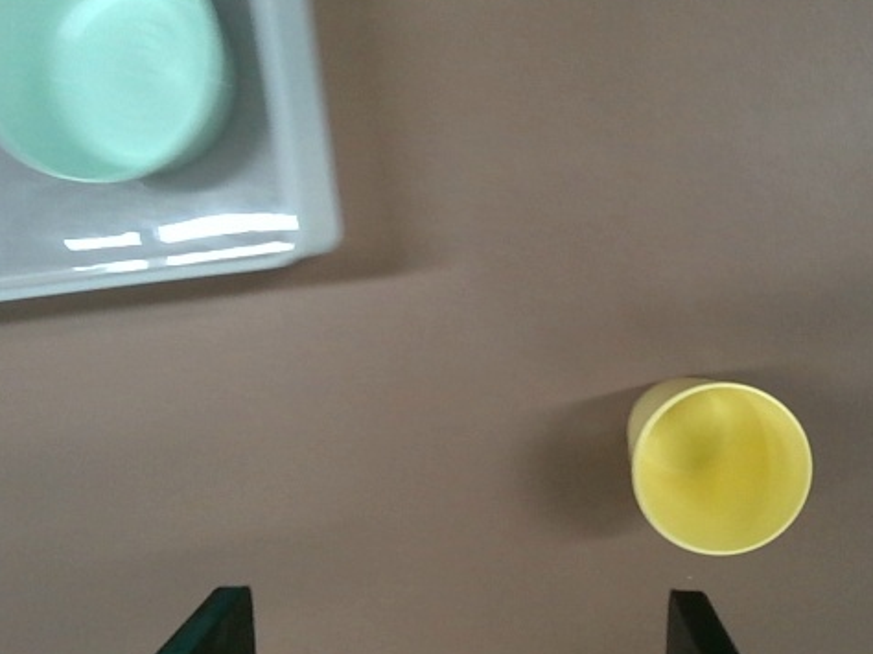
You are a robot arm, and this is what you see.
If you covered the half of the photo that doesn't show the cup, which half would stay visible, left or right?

Right

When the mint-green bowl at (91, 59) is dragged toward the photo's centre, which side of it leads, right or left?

Right

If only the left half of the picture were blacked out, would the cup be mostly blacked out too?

No

